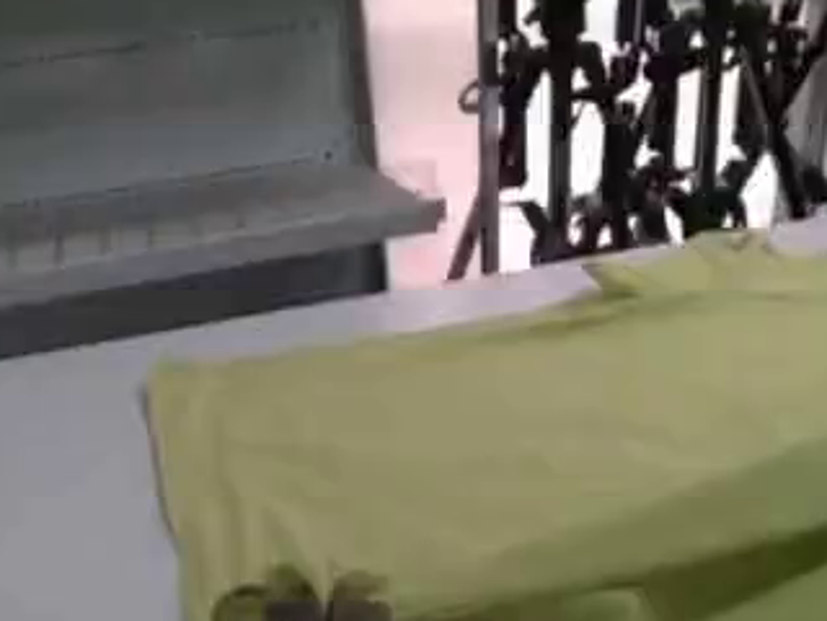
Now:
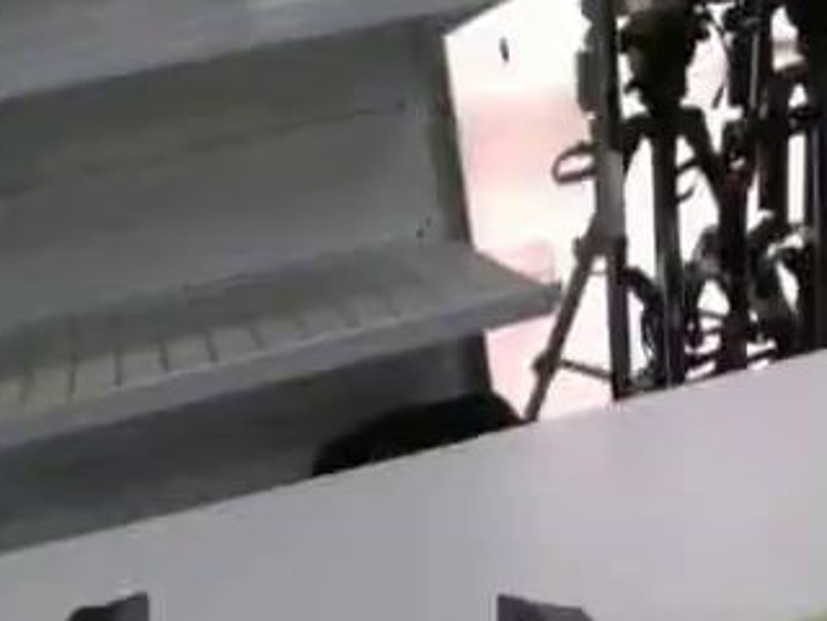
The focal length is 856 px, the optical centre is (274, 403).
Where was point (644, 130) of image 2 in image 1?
[544, 63]
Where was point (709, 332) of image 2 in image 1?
hidden
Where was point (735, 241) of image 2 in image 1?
[616, 173]
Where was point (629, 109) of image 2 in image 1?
[530, 41]
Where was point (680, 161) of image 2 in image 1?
[575, 94]
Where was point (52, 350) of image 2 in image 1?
out of view
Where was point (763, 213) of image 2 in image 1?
[651, 153]
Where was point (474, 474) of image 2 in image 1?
[282, 336]
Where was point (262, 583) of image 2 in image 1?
[63, 413]
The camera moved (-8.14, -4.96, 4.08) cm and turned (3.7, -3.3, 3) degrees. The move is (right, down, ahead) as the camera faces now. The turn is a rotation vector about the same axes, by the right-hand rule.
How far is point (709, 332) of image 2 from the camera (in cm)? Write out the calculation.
Same point in image 1: hidden, so can't triangulate
Depth ~ 120.4 cm
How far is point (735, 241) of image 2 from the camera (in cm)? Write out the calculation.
Same point in image 1: (616, 173)
Lens distortion: small
With the camera's turn undone = (616, 173) rotated by (-3.7, 3.3, -3) degrees = (657, 208)
Disparity in x = 657 - 735 = -78 px
Pixels from centre = 657 - 274 = 383 px
Depth = (focal length * move right - pixels from centre * move ahead) / disparity = (856 * (-8.14) - 383 * 4.08) / (-78) = (-6967.84 - 1562.64) / (-78) = -8530.48 / (-78) = 109.4 cm
